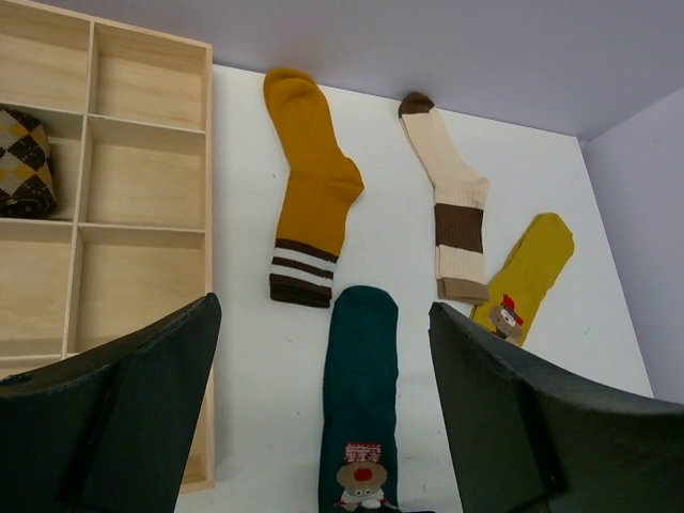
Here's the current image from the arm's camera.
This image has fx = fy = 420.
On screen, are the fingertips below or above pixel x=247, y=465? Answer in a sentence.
The fingertips appear above pixel x=247, y=465 in the image.
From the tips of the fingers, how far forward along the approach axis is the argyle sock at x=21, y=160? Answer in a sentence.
Along the gripper's pointing direction, the argyle sock at x=21, y=160 lies ahead of the fingertips by 0.190 m.
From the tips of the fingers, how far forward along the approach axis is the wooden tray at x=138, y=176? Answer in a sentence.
Along the gripper's pointing direction, the wooden tray at x=138, y=176 lies ahead of the fingertips by 0.255 m.
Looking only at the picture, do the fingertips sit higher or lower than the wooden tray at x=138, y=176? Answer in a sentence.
In the picture, the fingertips appear lower than the wooden tray at x=138, y=176.
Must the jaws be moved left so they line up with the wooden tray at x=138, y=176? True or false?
true
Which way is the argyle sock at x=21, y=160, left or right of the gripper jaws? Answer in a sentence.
Relative to the gripper, the argyle sock at x=21, y=160 is on the left.
